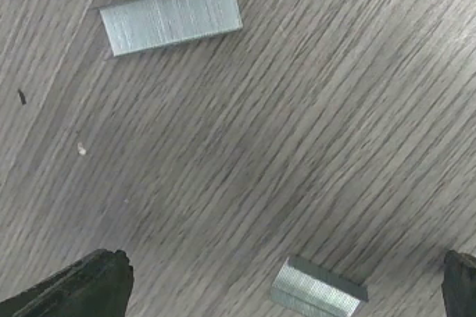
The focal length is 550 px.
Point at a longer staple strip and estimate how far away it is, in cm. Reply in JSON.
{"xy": [200, 11], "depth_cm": 13.3}
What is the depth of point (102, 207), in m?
0.155
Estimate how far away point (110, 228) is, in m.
0.157
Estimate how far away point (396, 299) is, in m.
0.159
